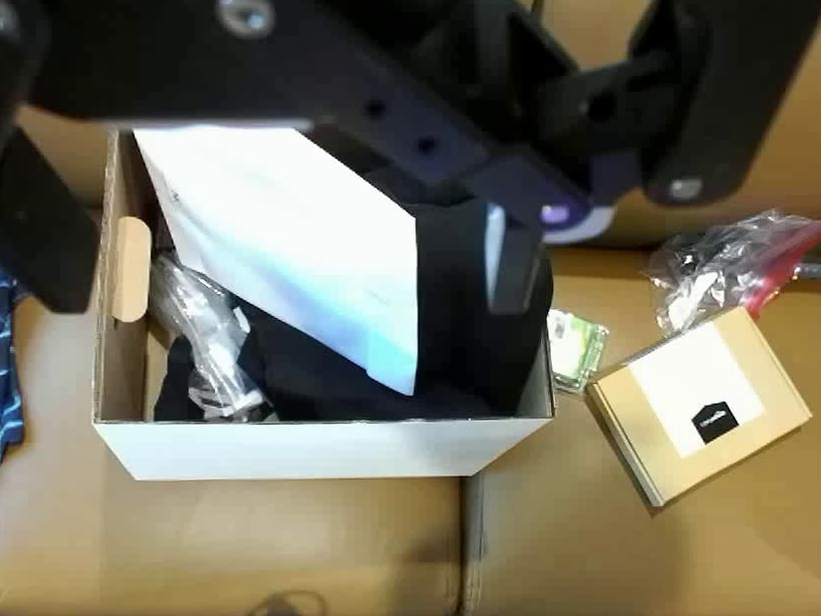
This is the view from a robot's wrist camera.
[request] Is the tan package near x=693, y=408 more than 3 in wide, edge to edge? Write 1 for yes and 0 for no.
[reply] 1
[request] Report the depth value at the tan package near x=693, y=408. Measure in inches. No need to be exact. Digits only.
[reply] 35
